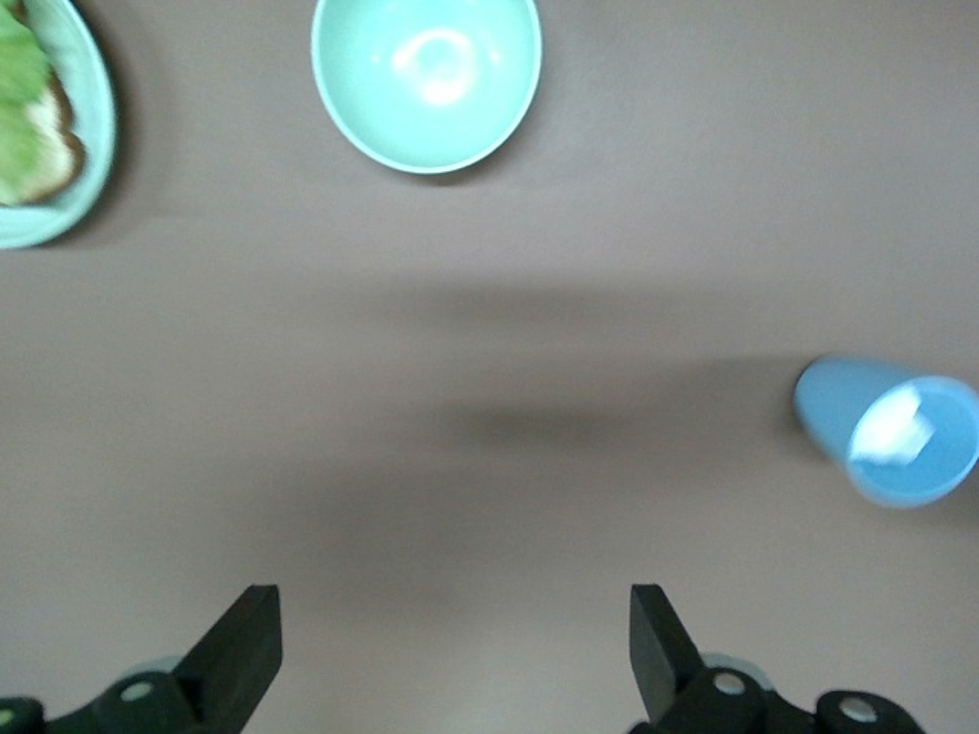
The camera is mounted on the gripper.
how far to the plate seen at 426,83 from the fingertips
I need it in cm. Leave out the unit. 34
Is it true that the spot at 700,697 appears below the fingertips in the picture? yes
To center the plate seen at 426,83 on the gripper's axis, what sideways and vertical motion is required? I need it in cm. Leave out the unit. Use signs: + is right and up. (-4, 23)
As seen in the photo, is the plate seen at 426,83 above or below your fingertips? above
